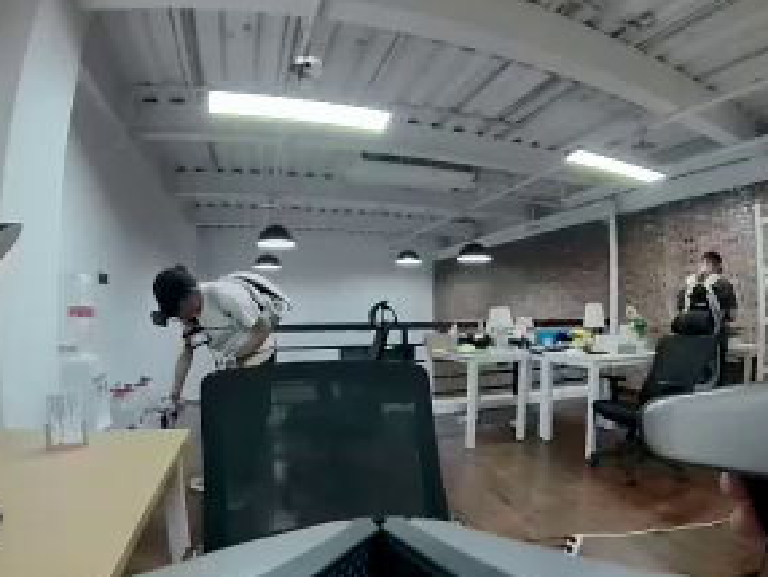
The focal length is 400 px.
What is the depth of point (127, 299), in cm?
332.2
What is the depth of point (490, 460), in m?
2.821
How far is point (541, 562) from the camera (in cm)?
7.8
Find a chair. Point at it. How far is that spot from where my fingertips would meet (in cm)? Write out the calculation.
Where the fingertips would meet: at (397, 515), depth ≈ 11.0 cm
Chair: at (312, 444), depth ≈ 80.0 cm
Ahead = object depth - fingertip depth = 80.0 - 11.0 = 69.0 cm
Right of the fingertips ≈ -12.4 cm
Down from the fingertips ≈ 18.1 cm
Distance = √(ahead² + right² + down²) = √(69.0² + (-12.4)² + 18.1²) = 72.4 cm
